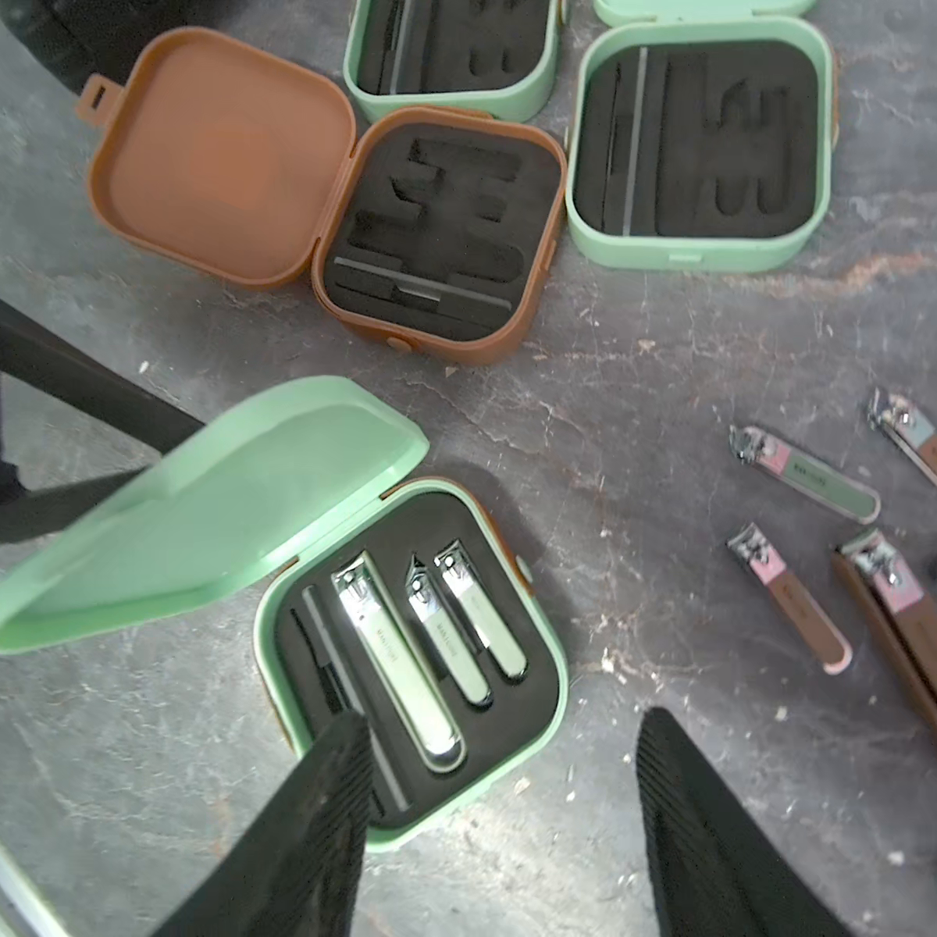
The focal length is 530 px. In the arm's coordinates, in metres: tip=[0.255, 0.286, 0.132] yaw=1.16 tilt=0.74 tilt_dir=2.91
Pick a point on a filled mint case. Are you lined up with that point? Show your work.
Filled mint case: pixel (559, 696)
Going straight down, the gripper lands at: (558, 676)
Gap right in the image ≈ 0.001 m
Gap up in the image ≈ -0.006 m
Image right, in the arm's axes = (cos(yaw), sin(yaw)) = (cos(1.16), sin(1.16)) = (0.399, 0.917)
Image up, in the arm's axes = (-sin(yaw), cos(yaw)) = (-0.917, 0.399)
Move = gap right · image right + gap up · image up = 0.001 · (0.399, 0.917) + (-0.006) · (-0.917, 0.399) = (0.006, -0.001) m
Target = tip + move = (0.255, 0.286) + (0.006, -0.001) = (0.261, 0.285) m
Length of the move = √(0.006² + (-0.001)²) = 0.006 m
Lined up (within 0.02 m)? 0.006 < 0.02, so yes
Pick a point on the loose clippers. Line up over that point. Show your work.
Loose clippers: pixel (922, 650)
Going straight down, the gripper lands at: (558, 676)
Gap right in the image ≈ 0.128 m
Gap up in the image ≈ 0.012 m
Image right, in the arm's axes = (cos(yaw), sin(yaw)) = (cos(1.16), sin(1.16)) = (0.399, 0.917)
Image up, in the arm's axes = (-sin(yaw), cos(yaw)) = (-0.917, 0.399)
Move = gap right · image right + gap up · image up = 0.128 · (0.399, 0.917) + 0.012 · (-0.917, 0.399) = (0.040, 0.122) m
Target = tip + move = (0.255, 0.286) + (0.040, 0.122) = (0.295, 0.408) m
Length of the move = √(0.040² + 0.122²) = 0.128 m
Lined up before the move (within 0.02 m)? 0.128 ≥ 0.02, so no
